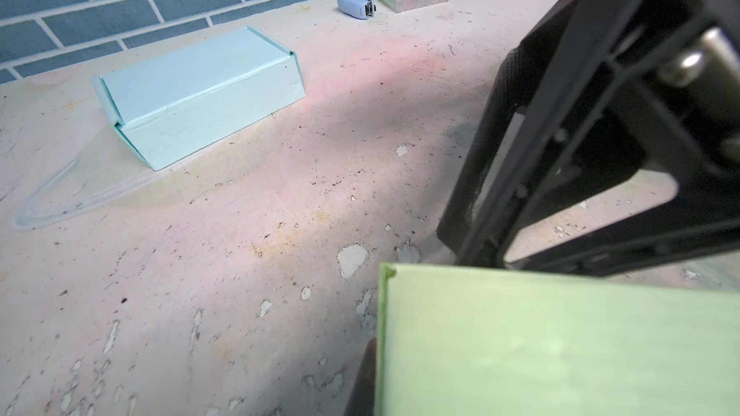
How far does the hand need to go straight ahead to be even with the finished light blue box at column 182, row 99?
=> 0.176 m more.
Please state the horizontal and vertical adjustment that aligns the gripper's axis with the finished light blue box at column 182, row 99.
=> It's 0.164 m to the left and 0.046 m up.
